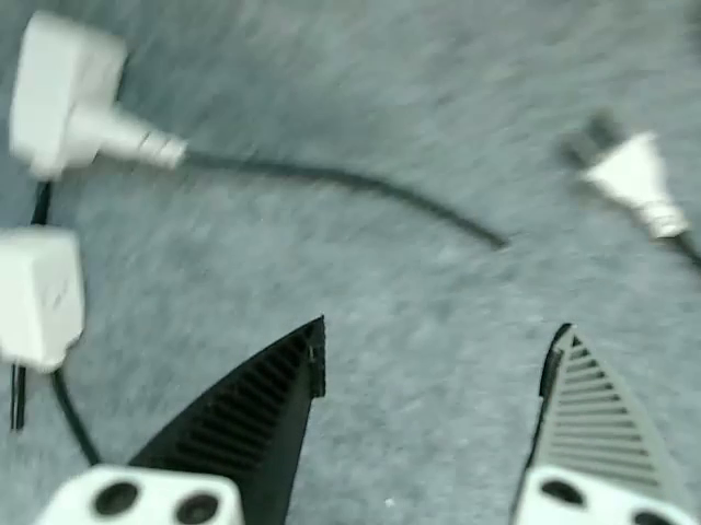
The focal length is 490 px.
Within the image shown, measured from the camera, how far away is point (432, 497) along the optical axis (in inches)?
8.40

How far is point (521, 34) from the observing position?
0.177 m

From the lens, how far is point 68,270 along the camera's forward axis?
199 mm

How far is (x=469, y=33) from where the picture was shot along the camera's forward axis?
0.178m

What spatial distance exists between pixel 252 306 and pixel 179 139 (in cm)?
7.3

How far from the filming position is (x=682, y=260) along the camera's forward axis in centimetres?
18.5

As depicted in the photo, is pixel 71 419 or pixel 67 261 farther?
pixel 71 419

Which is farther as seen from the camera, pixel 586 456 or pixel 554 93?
pixel 554 93

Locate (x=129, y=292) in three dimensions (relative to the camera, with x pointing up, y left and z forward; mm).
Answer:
(-12, 93, 209)

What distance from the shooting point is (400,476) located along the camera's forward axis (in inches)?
8.39

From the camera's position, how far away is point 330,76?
0.607ft

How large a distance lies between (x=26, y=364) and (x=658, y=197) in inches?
10.54

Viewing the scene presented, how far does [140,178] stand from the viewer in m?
0.199

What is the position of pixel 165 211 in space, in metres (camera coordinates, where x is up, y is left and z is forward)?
(0.021, 0.074, 0.201)

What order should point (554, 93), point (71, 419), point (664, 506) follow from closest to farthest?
point (664, 506) → point (554, 93) → point (71, 419)

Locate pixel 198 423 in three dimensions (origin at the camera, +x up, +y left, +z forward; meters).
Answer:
(-0.029, 0.028, 0.090)

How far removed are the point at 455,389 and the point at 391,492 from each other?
5.5 cm

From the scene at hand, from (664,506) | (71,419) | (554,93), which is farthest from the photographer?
(71,419)

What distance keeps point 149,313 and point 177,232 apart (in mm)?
38

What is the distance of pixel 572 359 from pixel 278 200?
0.412 ft

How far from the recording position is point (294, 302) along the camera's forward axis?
203 mm

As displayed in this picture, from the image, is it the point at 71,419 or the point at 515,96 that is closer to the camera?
the point at 515,96

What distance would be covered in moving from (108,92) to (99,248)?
6.3 cm
